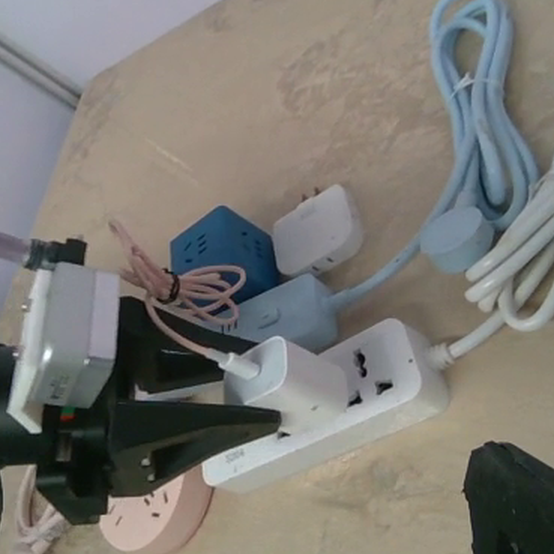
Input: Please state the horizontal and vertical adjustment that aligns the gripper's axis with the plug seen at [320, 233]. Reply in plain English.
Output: To center the plug seen at [320, 233] on the tool axis, the gripper moves 5.9 cm to the right and 8.3 cm down.
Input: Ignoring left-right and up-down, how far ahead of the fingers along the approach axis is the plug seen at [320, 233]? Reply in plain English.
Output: The forward distance from the fingertips along the approach axis to the plug seen at [320, 233] is 30.6 cm.
